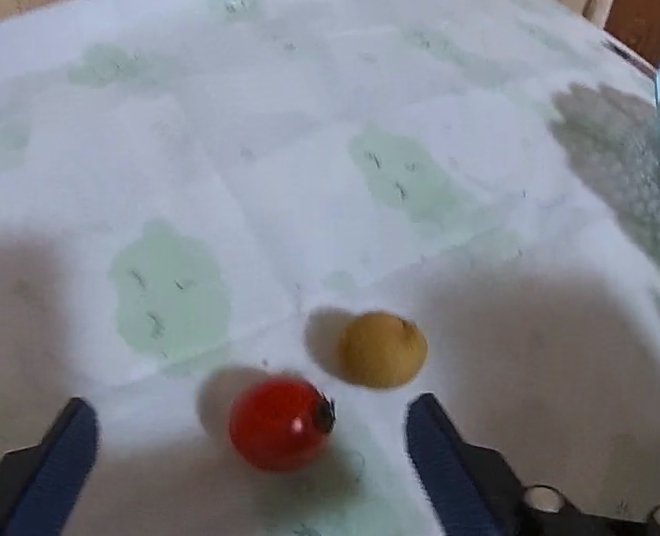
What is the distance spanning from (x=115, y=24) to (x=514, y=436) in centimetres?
35.2

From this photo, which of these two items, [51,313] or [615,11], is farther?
[615,11]

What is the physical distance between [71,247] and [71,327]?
4.0 cm

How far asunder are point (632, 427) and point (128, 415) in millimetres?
190

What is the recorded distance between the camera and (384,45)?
0.313 m

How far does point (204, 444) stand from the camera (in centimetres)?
14.2

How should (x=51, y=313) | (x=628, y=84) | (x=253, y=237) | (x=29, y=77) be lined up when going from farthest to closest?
(x=628, y=84), (x=29, y=77), (x=253, y=237), (x=51, y=313)

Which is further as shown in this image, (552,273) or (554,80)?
(554,80)

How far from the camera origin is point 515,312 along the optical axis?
0.612 feet

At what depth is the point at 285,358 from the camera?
164mm

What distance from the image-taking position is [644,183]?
25.9 centimetres

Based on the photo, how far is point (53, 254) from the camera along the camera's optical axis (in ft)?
0.585

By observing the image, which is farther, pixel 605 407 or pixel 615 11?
pixel 615 11

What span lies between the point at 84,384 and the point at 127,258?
0.184 feet

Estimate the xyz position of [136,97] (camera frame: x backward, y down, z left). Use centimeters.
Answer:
(-24.9, -9.9, 10.8)

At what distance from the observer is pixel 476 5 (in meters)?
0.396

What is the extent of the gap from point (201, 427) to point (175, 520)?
32 millimetres

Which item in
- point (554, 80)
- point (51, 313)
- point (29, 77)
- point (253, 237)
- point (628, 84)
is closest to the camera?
point (51, 313)

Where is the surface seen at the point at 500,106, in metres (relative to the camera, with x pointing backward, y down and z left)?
(-0.283, -0.101, -0.111)

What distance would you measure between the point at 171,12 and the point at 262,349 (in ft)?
0.922

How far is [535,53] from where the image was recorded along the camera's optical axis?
1.144 ft

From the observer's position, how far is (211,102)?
0.251m

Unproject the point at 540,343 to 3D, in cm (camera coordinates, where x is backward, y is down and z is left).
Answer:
(-17.9, 2.9, -8.5)
